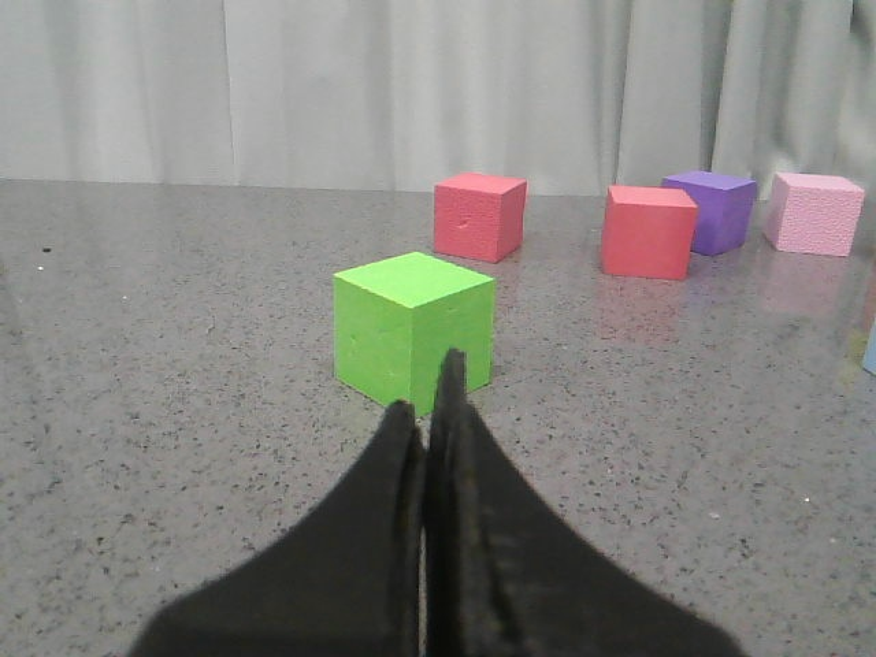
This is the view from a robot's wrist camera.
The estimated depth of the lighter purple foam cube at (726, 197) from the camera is 22 inches.
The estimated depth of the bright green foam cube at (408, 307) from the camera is 12 inches.
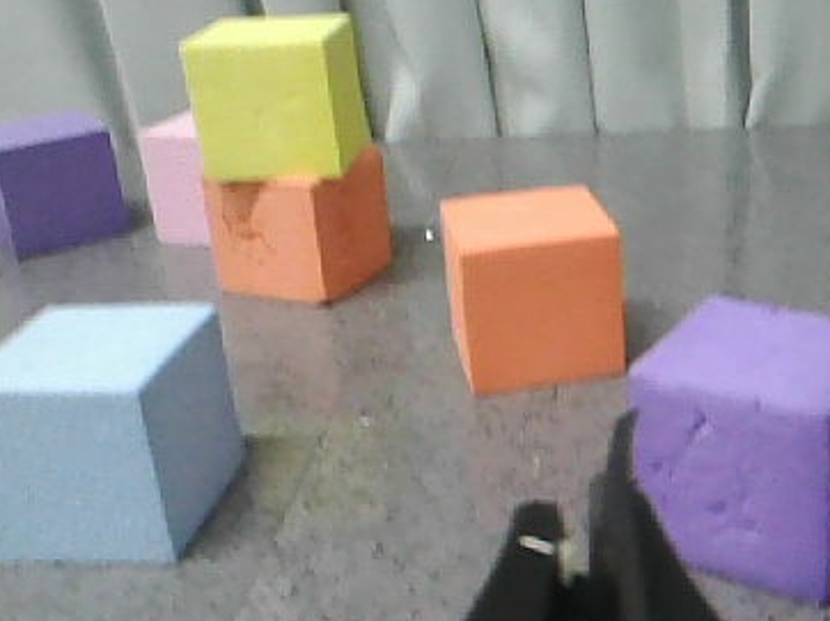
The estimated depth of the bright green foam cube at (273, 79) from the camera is 19 inches.
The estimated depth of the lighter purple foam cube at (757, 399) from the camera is 12 inches.
